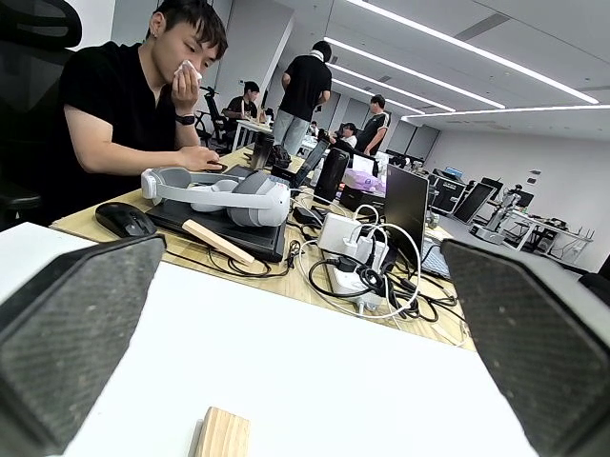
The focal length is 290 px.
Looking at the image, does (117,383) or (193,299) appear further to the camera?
(193,299)

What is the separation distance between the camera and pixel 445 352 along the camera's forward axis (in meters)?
0.45

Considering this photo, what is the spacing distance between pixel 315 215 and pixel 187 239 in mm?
429

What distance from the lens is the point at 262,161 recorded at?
1.24 m

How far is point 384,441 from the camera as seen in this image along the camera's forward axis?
27.7 cm

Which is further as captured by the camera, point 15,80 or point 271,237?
point 15,80

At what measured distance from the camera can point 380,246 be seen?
1.886 ft

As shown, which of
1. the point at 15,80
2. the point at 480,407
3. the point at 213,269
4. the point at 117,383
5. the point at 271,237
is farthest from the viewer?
the point at 15,80

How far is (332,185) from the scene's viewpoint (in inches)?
43.99

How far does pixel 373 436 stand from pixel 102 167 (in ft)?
2.58

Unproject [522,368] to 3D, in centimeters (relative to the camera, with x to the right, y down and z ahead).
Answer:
(4.7, 2.9, 6.2)

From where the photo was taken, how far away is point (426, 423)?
1.025ft

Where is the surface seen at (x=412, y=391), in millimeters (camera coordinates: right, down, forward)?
(132, 189, 348)

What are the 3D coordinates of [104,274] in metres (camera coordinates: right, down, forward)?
(-0.046, 0.009, 0.067)

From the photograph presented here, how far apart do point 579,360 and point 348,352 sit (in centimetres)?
35.0

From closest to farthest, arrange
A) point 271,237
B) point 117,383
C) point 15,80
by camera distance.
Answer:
1. point 117,383
2. point 271,237
3. point 15,80

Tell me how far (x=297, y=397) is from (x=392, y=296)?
27.6 centimetres

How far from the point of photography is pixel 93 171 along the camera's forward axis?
70.9cm

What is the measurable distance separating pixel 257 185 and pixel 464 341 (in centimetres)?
47.0

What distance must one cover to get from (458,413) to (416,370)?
0.207 ft

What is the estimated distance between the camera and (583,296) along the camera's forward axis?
55 millimetres

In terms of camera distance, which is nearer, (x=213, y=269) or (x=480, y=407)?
(x=480, y=407)

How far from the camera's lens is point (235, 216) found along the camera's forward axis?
1.782ft
